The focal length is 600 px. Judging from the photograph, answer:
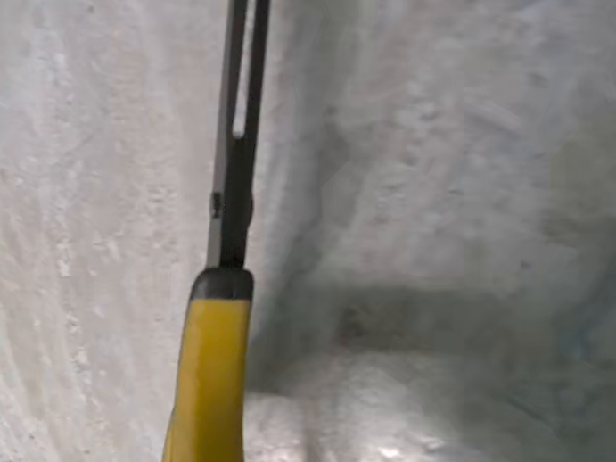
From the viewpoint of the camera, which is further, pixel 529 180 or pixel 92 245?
pixel 92 245

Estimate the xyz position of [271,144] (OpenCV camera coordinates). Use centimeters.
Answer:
(-0.8, -1.5, 12.2)

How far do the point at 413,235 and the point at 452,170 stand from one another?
0.012m

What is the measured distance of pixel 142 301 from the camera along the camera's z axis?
14.8 centimetres

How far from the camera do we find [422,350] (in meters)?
0.114

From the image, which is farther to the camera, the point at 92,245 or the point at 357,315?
the point at 92,245

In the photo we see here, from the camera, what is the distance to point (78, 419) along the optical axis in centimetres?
17.0

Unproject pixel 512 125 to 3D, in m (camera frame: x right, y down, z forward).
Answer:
(0.031, -0.015, 0.102)

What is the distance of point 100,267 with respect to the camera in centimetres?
15.5

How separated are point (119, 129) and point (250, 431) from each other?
0.074m

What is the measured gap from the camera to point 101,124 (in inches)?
5.75

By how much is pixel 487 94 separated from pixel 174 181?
0.068 m

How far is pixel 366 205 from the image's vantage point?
0.376 feet

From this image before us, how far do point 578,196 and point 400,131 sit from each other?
29mm

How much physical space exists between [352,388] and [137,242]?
0.063m

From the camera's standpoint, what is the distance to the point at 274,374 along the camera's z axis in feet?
0.430

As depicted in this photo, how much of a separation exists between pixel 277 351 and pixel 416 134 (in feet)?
0.168

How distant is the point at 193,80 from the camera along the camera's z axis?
130mm

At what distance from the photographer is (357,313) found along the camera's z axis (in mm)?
119

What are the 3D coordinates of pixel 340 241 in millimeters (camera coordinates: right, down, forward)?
(6, 2, 118)
